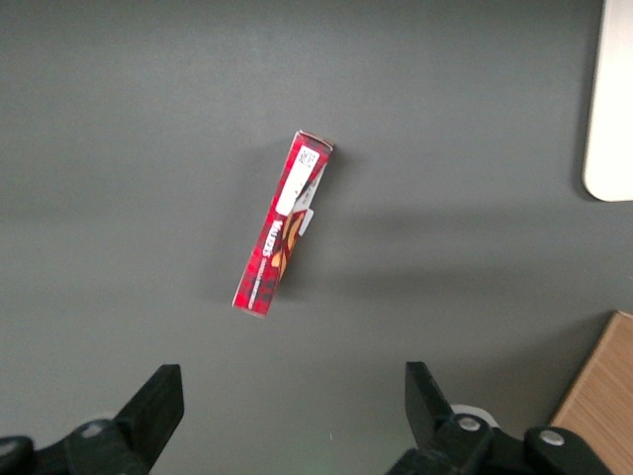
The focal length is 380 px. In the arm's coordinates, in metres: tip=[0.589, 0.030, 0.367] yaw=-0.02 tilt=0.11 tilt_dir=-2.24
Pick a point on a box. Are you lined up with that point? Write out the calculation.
Box: at (282, 237)
Where the gripper would land: (325, 214)
Error right in the image ≈ -0.042 m
Error up in the image ≈ -0.006 m
Image right, in the arm's axes = (cos(yaw), sin(yaw)) = (cos(-0.02), sin(-0.02)) = (1.000, -0.020)
Image up, in the arm's axes = (-sin(yaw), cos(yaw)) = (0.020, 1.000)
Move = error right · image right + error up · image up = -0.042 · (1.000, -0.020) + (-0.006) · (0.020, 1.000) = (-0.042, -0.005) m
Goal = tip + move = (0.589, 0.030) + (-0.042, -0.005) = (0.547, 0.025) m
Length of the move = √((-0.042)² + (-0.005)²) = 0.042 m
Lined up (within 0.02 m)? 0.042 ≥ 0.02, so no
